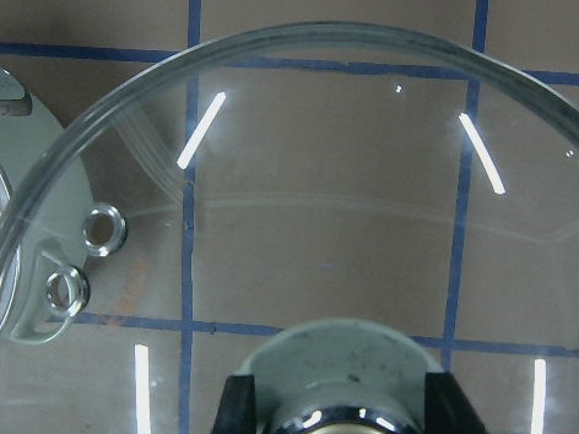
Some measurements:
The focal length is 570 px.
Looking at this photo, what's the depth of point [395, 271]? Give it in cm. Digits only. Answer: 50.1
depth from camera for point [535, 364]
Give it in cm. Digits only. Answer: 50.9
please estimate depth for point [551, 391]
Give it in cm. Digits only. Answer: 50.7
